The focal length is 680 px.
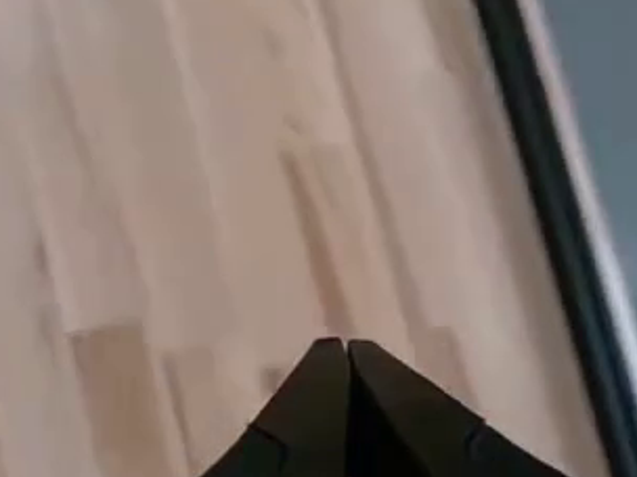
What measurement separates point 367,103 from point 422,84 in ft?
0.12

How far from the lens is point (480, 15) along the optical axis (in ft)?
1.38

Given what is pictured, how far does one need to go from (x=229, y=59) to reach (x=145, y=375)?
0.18 metres

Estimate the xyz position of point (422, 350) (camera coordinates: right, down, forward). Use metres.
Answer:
(0.058, 0.063, 0.385)

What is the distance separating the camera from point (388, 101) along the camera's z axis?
40.2cm

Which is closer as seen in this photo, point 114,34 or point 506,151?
point 114,34

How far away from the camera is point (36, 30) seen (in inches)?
14.28

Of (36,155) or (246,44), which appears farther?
(246,44)

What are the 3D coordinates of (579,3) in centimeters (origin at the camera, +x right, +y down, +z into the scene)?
(54.3, -49.2, 145.1)

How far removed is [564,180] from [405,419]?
357 mm

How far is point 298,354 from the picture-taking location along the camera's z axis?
14.56 inches

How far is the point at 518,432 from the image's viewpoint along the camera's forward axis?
15.39 inches

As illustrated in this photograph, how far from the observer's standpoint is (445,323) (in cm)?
39.0

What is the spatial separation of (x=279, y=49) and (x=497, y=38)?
0.13m

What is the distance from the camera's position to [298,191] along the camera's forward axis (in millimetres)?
382

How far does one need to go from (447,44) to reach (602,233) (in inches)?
5.74

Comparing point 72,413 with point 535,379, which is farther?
point 535,379

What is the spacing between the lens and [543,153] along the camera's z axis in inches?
16.05

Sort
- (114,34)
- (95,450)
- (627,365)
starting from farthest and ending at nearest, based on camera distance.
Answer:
(627,365) > (114,34) > (95,450)

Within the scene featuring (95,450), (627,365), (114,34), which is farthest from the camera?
(627,365)

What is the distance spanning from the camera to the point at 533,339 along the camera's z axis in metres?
0.40

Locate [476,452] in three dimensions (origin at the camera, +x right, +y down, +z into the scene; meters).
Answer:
(0.016, 0.022, 0.069)

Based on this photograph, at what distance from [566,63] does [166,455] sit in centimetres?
131.3
